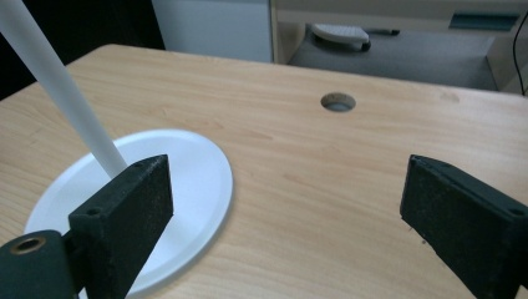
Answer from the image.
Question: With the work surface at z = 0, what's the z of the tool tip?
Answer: roughly 5.9 inches

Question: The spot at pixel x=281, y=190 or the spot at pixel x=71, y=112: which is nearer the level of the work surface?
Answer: the spot at pixel x=281, y=190

